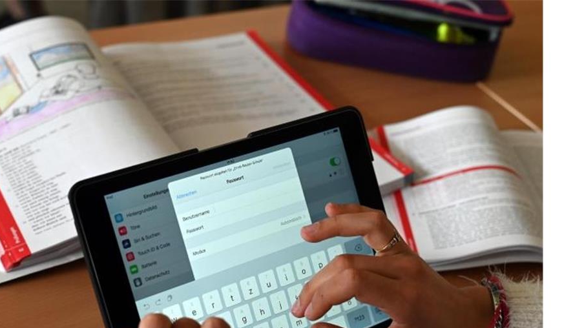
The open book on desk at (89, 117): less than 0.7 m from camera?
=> No
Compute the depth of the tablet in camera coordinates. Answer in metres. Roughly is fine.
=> 0.86 m
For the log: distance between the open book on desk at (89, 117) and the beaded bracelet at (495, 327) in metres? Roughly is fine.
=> 0.41 m
